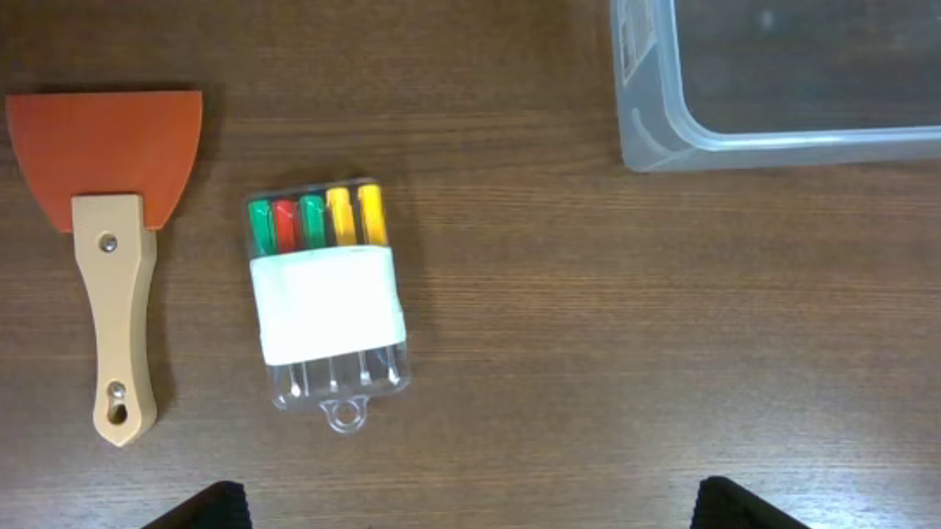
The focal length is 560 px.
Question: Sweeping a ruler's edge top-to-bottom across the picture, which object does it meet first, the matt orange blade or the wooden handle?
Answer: the matt orange blade

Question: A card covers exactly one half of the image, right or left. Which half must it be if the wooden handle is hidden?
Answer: left

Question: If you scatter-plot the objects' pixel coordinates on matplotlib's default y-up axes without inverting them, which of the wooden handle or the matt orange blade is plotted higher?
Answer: the wooden handle

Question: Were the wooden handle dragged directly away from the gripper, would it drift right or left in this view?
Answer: left

